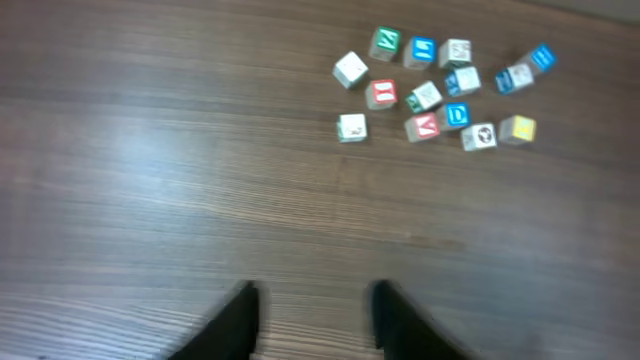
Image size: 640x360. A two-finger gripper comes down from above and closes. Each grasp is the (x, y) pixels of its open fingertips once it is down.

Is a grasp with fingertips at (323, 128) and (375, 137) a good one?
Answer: Yes

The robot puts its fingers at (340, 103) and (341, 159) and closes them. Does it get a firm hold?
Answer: Yes

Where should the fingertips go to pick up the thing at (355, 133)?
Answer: [[330, 131], [369, 130]]

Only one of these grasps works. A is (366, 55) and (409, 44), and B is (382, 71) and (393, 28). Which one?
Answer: B

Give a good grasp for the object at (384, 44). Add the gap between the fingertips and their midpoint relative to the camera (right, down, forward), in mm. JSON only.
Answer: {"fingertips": [[363, 42], [399, 53]], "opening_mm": 52, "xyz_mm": [84, -185, 452]}

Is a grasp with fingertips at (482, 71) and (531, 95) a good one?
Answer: Yes

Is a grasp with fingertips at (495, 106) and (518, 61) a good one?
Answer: No

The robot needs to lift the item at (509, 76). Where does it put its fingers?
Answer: [[489, 68], [526, 93]]

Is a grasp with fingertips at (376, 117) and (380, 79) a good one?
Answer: Yes

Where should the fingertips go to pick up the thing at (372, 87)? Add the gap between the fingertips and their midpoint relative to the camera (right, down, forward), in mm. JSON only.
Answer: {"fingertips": [[354, 98], [400, 98]], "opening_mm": 65, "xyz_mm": [77, -113, 443]}

